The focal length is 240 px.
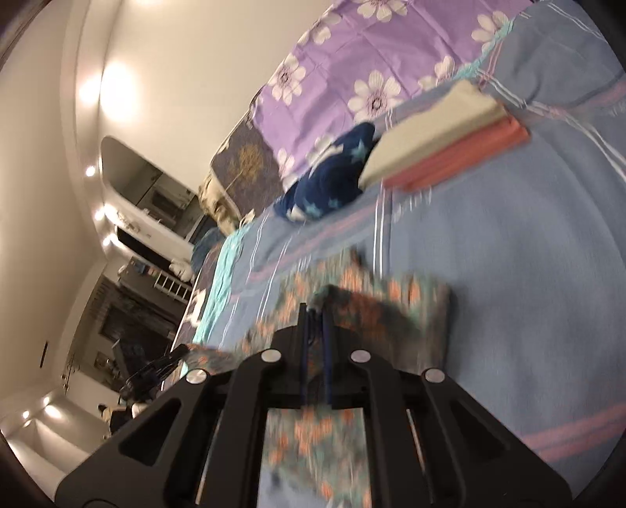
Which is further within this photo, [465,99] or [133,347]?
[133,347]

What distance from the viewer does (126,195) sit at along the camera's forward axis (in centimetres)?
283.2

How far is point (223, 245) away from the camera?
3.533ft

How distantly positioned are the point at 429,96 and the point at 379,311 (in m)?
0.572

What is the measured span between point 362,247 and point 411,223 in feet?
0.267

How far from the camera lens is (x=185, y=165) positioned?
65.05 inches

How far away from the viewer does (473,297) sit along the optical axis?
0.525ft

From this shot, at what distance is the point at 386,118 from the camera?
57.6 centimetres

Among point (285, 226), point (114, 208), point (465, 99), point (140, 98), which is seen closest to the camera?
point (465, 99)

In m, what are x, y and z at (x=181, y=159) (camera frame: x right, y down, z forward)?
(-1.046, -0.701, 1.616)

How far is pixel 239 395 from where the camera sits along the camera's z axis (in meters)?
0.061

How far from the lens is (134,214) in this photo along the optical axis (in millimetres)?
2582

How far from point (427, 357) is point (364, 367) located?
0.363 feet

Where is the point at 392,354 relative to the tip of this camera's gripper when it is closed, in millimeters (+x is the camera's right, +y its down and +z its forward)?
(64, 51, 46)

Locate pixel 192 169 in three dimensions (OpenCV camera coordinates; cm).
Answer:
(-95.8, -62.3, 166.9)

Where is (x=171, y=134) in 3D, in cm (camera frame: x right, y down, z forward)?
(-105.9, -84.9, 142.3)

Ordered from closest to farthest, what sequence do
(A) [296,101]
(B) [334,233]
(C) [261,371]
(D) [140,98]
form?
(C) [261,371]
(B) [334,233]
(A) [296,101]
(D) [140,98]

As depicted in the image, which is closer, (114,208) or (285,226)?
(285,226)

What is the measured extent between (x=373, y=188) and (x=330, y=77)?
706mm

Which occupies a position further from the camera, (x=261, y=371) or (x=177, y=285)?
(x=177, y=285)

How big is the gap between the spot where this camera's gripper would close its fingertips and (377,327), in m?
0.095

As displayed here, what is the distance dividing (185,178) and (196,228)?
1657 mm

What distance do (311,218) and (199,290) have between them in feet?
2.650

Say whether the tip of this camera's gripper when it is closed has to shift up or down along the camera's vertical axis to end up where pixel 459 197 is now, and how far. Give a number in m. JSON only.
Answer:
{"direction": "up", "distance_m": 0.092}

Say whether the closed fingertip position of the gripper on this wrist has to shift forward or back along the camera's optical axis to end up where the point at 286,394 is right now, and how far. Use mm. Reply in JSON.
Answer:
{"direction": "back", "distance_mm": 59}

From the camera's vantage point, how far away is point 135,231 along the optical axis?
285.4cm

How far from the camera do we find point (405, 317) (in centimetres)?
19.2
